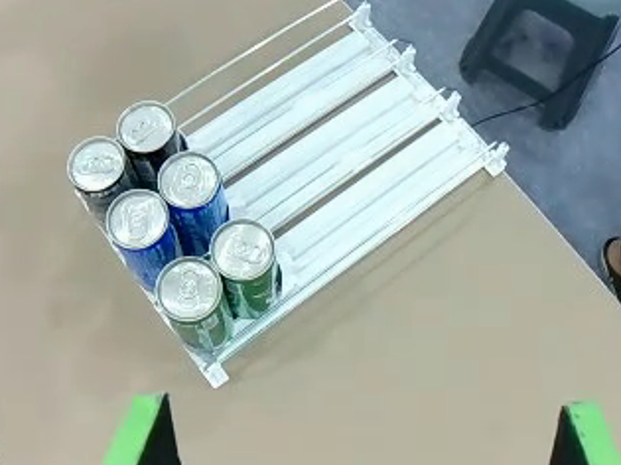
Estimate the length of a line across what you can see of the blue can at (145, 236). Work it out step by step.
Actual span ≈ 4.6 cm
Edge pixels: (121, 253), (169, 221)
Span in pixels = √((169 - 121)² + (253 - 221)²) = 58 px
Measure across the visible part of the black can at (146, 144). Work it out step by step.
Actual span ≈ 4.8 cm
Edge pixels: (126, 155), (175, 130)
Span in pixels = √((175 - 126)² + (155 - 130)²) = 55 px
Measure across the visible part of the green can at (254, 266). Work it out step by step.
Actual span ≈ 4.5 cm
Edge pixels: (221, 274), (277, 262)
Span in pixels = √((277 - 221)² + (274 - 262)²) = 57 px
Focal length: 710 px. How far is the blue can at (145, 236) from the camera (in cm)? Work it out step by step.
Distance from the camera = focal length × actual span / span in pixels = 710 × 4.6 / 58 = 56.3 cm
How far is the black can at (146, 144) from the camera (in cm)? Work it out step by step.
Distance from the camera = focal length × actual span / span in pixels = 710 × 4.8 / 55 = 62.0 cm
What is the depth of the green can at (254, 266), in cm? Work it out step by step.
Distance from the camera = focal length × actual span / span in pixels = 710 × 4.5 / 57 = 56.1 cm
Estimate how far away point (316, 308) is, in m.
0.677
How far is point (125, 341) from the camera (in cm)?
65.1
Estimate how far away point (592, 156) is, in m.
1.813
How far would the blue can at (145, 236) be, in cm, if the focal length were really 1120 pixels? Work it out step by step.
Distance from the camera = focal length × actual span / span in pixels = 1120 × 4.6 / 58 = 88.8 cm
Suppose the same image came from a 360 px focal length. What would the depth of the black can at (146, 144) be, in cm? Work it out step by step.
Distance from the camera = focal length × actual span / span in pixels = 360 × 4.8 / 55 = 31.4 cm
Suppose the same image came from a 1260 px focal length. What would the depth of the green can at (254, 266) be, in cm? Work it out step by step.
Distance from the camera = focal length × actual span / span in pixels = 1260 × 4.5 / 57 = 99.5 cm
